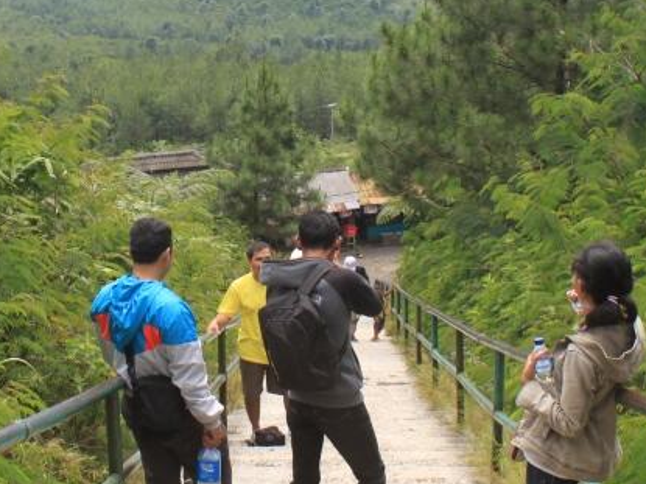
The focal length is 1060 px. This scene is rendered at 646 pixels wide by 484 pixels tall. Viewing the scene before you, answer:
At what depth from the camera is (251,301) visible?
7411 millimetres

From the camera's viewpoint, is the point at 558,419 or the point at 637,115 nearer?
the point at 558,419

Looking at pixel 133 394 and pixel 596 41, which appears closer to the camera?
pixel 133 394

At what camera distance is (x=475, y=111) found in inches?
651

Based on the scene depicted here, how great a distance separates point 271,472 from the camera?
7686 mm

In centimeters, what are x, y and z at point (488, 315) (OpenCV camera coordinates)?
(194, 85, 1301)

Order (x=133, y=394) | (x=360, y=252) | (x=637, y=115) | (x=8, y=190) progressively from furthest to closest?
(x=360, y=252) > (x=637, y=115) > (x=8, y=190) > (x=133, y=394)

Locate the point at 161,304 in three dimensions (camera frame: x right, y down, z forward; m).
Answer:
(-0.64, 0.25, 4.19)

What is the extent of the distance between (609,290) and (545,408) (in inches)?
19.1

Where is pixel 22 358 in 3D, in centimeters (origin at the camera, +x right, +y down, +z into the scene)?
(-164, 64, 572)

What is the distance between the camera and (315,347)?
481 centimetres

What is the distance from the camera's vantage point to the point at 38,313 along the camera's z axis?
5.45 metres

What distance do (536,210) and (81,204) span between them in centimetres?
469

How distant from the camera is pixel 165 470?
4.51 meters

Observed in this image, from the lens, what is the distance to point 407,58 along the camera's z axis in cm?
1873

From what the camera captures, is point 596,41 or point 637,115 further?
point 596,41

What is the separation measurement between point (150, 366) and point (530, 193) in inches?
294

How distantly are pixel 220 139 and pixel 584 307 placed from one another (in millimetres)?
39531

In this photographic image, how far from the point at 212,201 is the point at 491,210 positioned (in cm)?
2195

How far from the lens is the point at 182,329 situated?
4.20 m

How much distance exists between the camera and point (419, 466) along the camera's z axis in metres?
7.69

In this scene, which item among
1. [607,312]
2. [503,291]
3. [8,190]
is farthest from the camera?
[503,291]

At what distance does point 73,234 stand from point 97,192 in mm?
849
